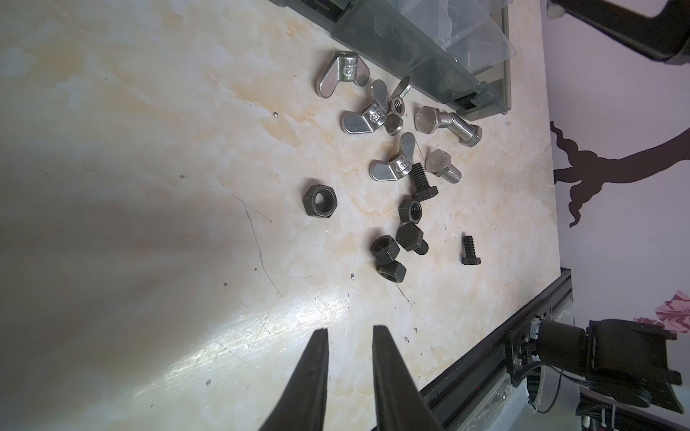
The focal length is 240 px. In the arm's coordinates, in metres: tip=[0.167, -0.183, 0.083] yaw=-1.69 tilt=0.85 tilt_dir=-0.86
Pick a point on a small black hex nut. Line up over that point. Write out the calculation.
Small black hex nut: at (322, 210)
Where the gripper would land: (278, 305)
Gap right in the image: about 0.027 m
Gap up in the image: about 0.058 m
Image right, in the arm's axes = (cos(yaw), sin(yaw)) = (cos(-1.69), sin(-1.69)) = (-0.119, -0.993)
Image up, in the arm's axes = (-sin(yaw), cos(yaw)) = (0.993, -0.119)
Move = gap right * image right + gap up * image up = 0.027 * (-0.119, -0.993) + 0.058 * (0.993, -0.119) = (0.054, -0.034) m
New position = tip + move = (0.167, -0.183) + (0.054, -0.034) = (0.221, -0.217) m
Length of the move = sqrt(0.054^2 + (-0.034)^2) = 0.064 m
Lined up before moving (within 0.02 m)? 0.064 >= 0.02, so no
